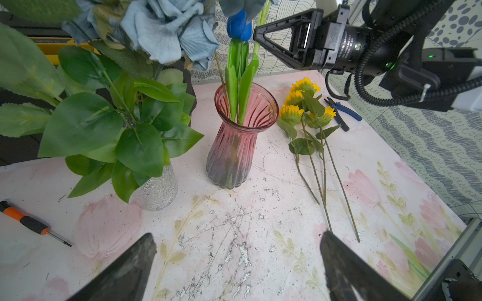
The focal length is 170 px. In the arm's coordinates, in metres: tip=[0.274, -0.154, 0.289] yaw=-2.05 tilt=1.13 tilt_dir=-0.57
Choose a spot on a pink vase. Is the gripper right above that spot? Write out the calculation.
Pink vase: pixel (230, 158)
Going straight down, the gripper lands at: (209, 271)
Error right in the image ≈ 0.016 m
Error up in the image ≈ 0.158 m
Image right, in the arm's axes = (cos(yaw), sin(yaw)) = (cos(-2.05), sin(-2.05)) = (-0.461, -0.887)
Image up, in the arm's axes = (-sin(yaw), cos(yaw)) = (0.887, -0.461)
Move = error right × image right + error up × image up = 0.016 × (-0.461, -0.887) + 0.158 × (0.887, -0.461) = (0.133, -0.087) m
Goal = tip + move = (0.274, -0.154) + (0.133, -0.087) = (0.407, -0.241) m
Length of the move = √(0.133² + (-0.087)²) = 0.159 m
Lined up (within 0.02 m)? 0.159 ≥ 0.02, so no
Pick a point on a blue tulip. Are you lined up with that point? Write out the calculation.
Blue tulip: pixel (240, 30)
Going straight down, the gripper lands at: (209, 271)
Error right in the image ≈ -0.001 m
Error up in the image ≈ 0.217 m
Image right, in the arm's axes = (cos(yaw), sin(yaw)) = (cos(-2.05), sin(-2.05)) = (-0.461, -0.887)
Image up, in the arm's axes = (-sin(yaw), cos(yaw)) = (0.887, -0.461)
Move = error right × image right + error up × image up = -0.001 × (-0.461, -0.887) + 0.217 × (0.887, -0.461) = (0.193, -0.099) m
Goal = tip + move = (0.274, -0.154) + (0.193, -0.099) = (0.467, -0.253) m
Length of the move = √(0.193² + (-0.099)²) = 0.217 m
Lined up (within 0.02 m)? 0.217 ≥ 0.02, so no
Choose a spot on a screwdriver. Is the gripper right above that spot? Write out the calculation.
Screwdriver: pixel (37, 226)
Going straight down, the gripper lands at: (209, 271)
Error right in the image ≈ -0.295 m
Error up in the image ≈ 0.055 m
Image right, in the arm's axes = (cos(yaw), sin(yaw)) = (cos(-2.05), sin(-2.05)) = (-0.461, -0.887)
Image up, in the arm's axes = (-sin(yaw), cos(yaw)) = (0.887, -0.461)
Move = error right × image right + error up × image up = -0.295 × (-0.461, -0.887) + 0.055 × (0.887, -0.461) = (0.185, 0.236) m
Goal = tip + move = (0.274, -0.154) + (0.185, 0.236) = (0.459, 0.082) m
Length of the move = √(0.185² + 0.236²) = 0.300 m
Lined up (within 0.02 m)? 0.300 ≥ 0.02, so no
